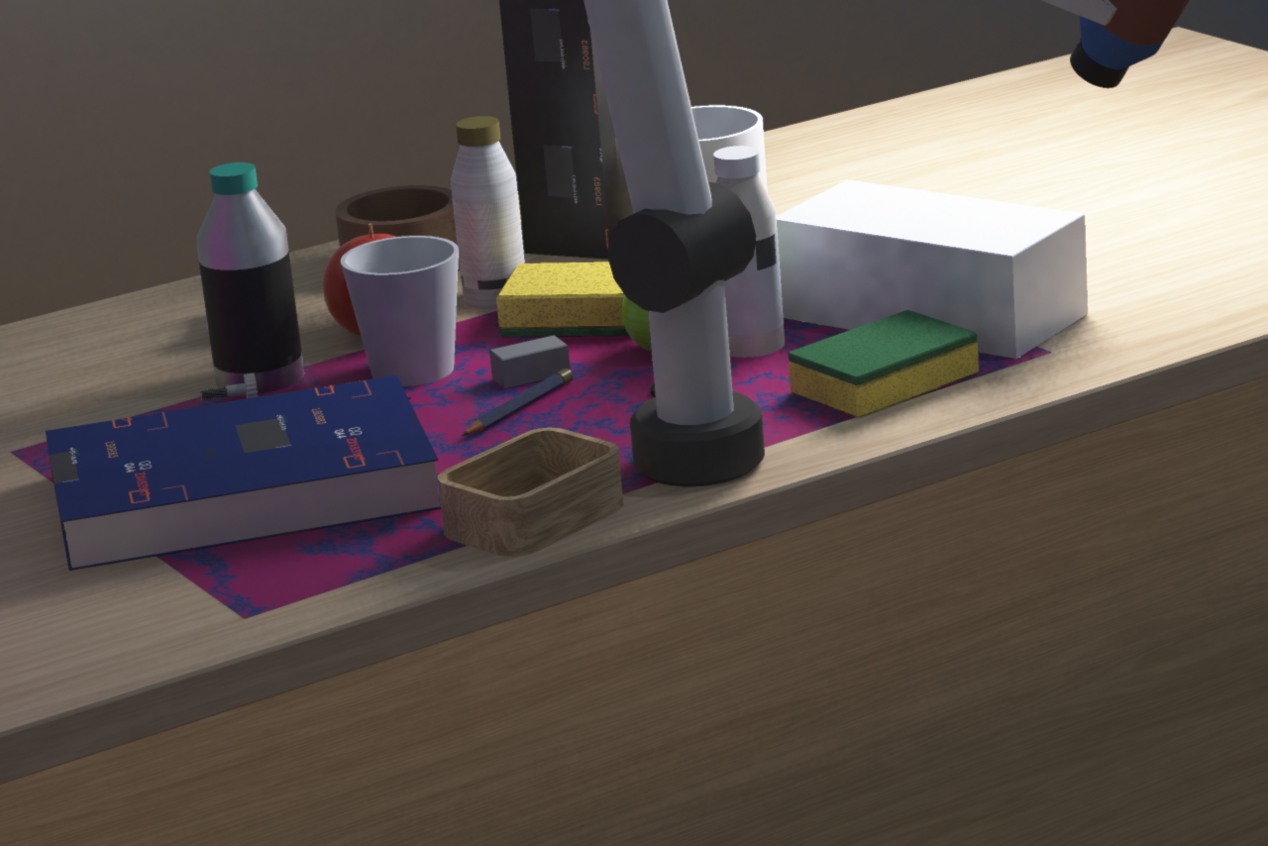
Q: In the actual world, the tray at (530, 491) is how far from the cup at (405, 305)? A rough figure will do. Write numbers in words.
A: One foot
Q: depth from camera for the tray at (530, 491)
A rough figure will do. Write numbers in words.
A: Six feet
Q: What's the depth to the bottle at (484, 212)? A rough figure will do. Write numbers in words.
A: Seven feet
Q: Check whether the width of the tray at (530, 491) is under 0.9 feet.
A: Yes
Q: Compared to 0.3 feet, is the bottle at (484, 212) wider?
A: No
